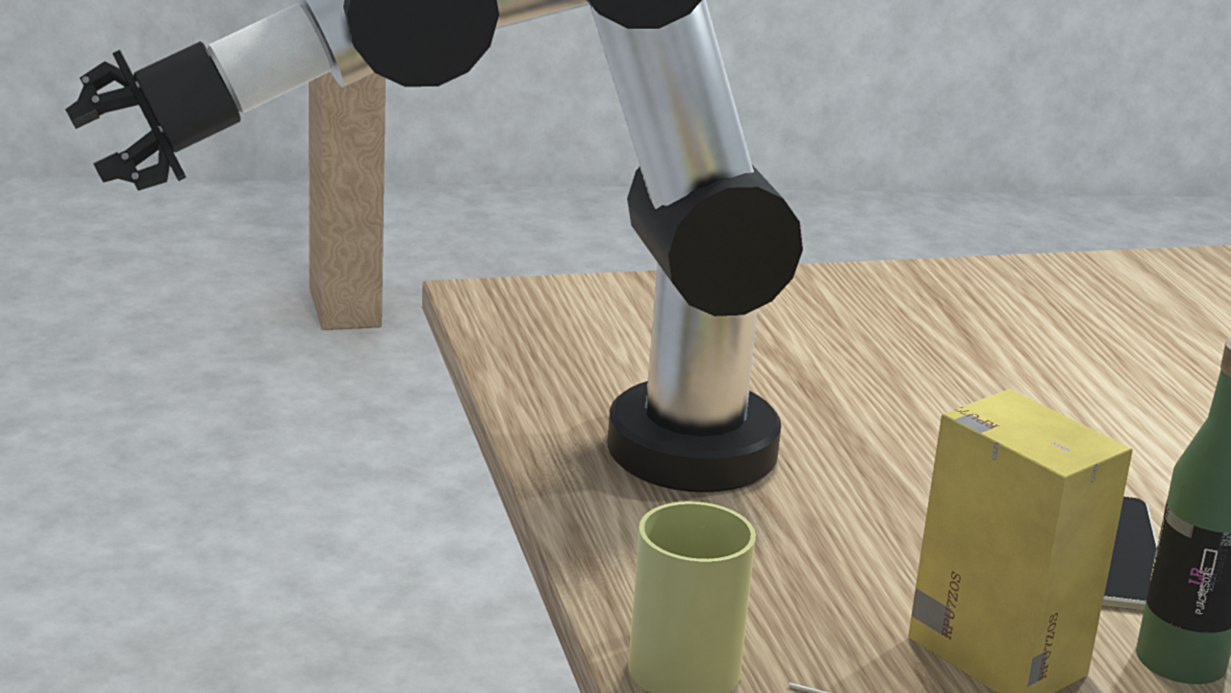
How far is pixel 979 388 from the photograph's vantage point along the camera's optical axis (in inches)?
66.58

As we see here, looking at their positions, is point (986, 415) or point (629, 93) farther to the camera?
point (629, 93)

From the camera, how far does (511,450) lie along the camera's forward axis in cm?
153.7

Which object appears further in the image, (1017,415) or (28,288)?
(28,288)

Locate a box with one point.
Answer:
(1017,543)

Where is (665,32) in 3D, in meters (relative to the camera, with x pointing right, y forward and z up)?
(0.034, 1.355, 0.213)

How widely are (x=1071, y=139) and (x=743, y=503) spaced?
279.5 cm

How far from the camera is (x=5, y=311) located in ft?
10.847

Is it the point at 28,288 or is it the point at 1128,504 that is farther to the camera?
the point at 28,288

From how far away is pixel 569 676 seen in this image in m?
2.464

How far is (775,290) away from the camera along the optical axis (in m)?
1.446

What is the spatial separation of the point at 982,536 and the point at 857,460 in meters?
0.303

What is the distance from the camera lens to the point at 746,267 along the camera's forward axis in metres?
1.432

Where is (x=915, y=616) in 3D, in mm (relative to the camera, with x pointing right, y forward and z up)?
(199, 1325, -179)

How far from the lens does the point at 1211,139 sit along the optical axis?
4.133 m

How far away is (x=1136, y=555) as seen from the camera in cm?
143.7

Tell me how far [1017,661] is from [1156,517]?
0.978ft

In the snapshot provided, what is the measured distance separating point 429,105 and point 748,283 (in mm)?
2538
